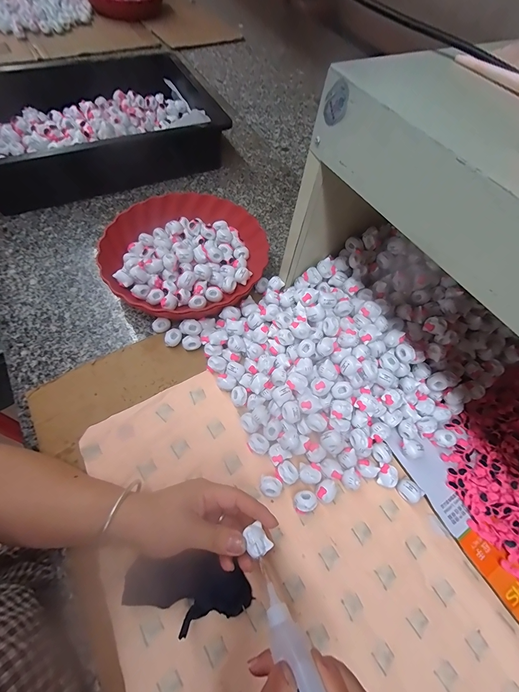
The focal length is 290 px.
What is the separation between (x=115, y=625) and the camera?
9.98 inches

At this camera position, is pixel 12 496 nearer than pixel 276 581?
Yes

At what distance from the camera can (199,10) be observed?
1.002 m

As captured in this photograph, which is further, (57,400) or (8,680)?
(57,400)

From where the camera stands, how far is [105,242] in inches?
16.61

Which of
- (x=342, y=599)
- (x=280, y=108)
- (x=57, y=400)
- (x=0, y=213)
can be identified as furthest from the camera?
(x=280, y=108)

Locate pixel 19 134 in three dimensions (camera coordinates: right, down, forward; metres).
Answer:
(-0.394, -0.347, 0.473)

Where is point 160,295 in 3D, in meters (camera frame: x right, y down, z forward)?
(-0.142, -0.073, 0.415)

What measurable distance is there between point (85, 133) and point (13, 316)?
326 mm

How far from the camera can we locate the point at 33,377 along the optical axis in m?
0.368

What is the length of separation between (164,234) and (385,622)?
56.5cm

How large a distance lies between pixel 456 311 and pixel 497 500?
9.05 inches

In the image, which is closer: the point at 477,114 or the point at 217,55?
the point at 477,114

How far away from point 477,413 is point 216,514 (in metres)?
0.355

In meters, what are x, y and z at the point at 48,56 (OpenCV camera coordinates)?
(-0.563, -0.772, 0.767)

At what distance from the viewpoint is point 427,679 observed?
26.8cm

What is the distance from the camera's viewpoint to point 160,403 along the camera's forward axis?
14.21 inches

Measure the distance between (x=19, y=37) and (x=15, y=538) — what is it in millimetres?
1167

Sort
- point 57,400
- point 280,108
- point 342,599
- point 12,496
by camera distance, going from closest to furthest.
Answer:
point 12,496, point 342,599, point 57,400, point 280,108

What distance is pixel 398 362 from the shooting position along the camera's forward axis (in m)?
0.352

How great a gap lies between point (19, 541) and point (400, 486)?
38.8 cm

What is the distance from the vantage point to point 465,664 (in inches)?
10.82

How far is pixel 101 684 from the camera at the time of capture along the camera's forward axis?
9.79 inches
